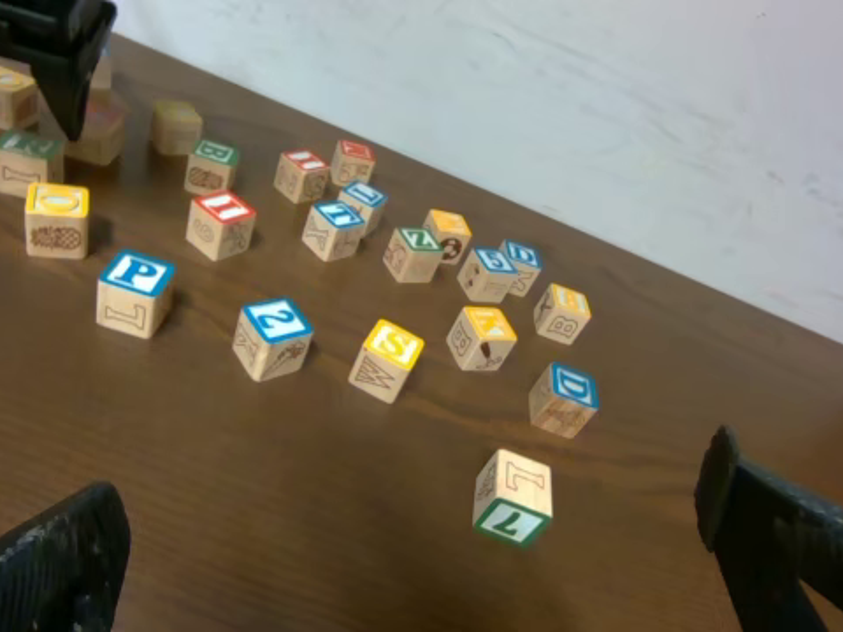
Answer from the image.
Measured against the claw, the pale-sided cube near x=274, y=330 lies left.
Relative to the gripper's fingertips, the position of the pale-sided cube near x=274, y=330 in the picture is higher.
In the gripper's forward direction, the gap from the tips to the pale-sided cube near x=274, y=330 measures 194 mm.
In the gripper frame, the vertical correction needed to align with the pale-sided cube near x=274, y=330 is 60 mm down.
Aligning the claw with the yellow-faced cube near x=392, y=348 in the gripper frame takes 6 mm left and 79 mm down.
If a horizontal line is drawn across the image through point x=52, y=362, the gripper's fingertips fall below it.
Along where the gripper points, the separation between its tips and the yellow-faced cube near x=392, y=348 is 210 mm.
